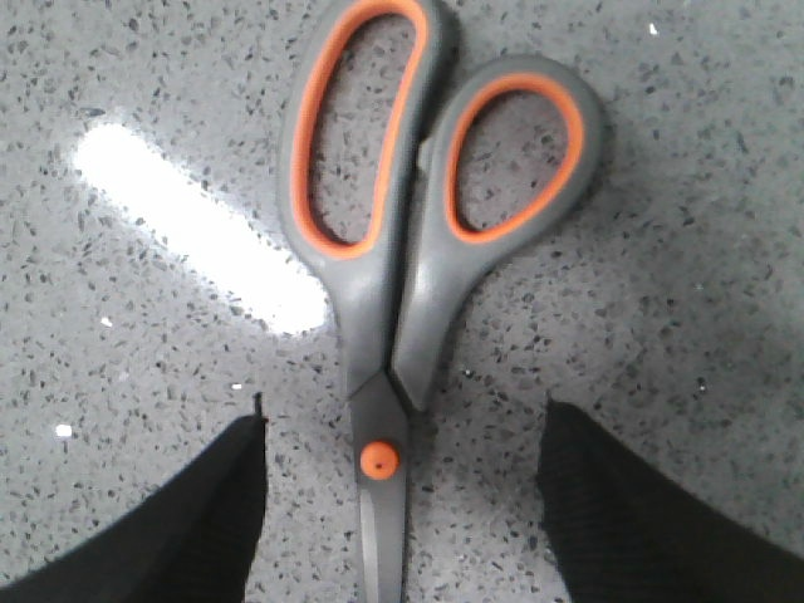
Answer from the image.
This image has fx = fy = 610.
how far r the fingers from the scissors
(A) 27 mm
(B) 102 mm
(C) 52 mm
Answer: C
